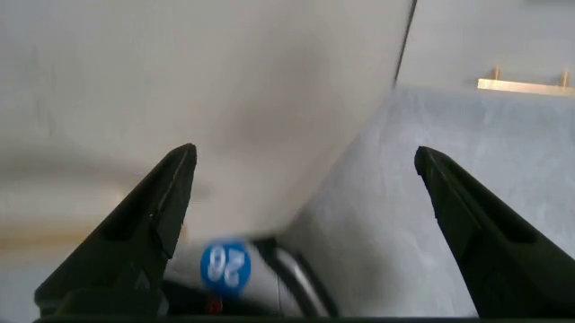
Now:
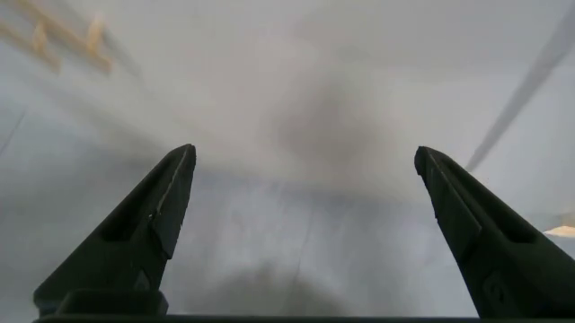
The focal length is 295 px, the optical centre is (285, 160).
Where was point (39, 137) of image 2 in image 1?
[0, 19]
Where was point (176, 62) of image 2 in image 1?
out of view
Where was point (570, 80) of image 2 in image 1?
out of view
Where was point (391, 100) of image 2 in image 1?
out of view
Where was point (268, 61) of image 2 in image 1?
out of view
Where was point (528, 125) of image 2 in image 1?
out of view
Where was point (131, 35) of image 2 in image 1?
out of view
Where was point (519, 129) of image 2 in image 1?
out of view
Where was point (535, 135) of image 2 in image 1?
out of view
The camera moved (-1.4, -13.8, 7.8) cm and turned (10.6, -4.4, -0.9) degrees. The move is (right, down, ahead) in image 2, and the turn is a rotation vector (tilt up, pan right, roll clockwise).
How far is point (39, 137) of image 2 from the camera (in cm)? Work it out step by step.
In image 1: (0, 19)
Lens distortion: small
Corrected for the turn = (0, 19) rotated by (-10.6, 4.4, 0.9) degrees = (58, 84)
Disparity in y = 84 - 137 = -53 px
Pixels from centre = 84 - 160 = -76 px
Depth = (focal length * move down - pixels from centre * move ahead) / disparity = (295 * (-13.8) - (-76) * 7.8) / (-53) = (-4071 - (-592.8)) / (-53) = -3478.2 / (-53) = 65.6 cm
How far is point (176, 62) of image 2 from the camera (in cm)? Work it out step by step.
In image 1: out of view, so can't triangulate
Depth by eye ~ 31.0 cm
